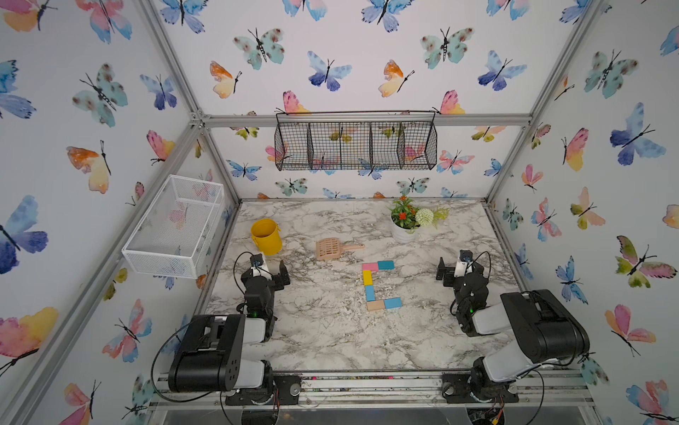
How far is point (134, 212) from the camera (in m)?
0.66
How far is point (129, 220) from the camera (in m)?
0.64
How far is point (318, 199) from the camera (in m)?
1.28
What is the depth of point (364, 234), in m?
1.11
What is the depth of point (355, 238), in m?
1.10
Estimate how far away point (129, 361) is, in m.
0.68
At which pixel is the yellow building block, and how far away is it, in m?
(367, 278), 0.972 m
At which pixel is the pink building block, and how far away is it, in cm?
(372, 267), 100.6 cm
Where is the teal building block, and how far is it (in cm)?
(382, 265), 101.0 cm
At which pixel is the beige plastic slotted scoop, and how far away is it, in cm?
(327, 249), 105.0 cm
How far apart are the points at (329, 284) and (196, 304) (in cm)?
49.0
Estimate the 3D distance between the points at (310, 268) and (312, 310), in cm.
16.1
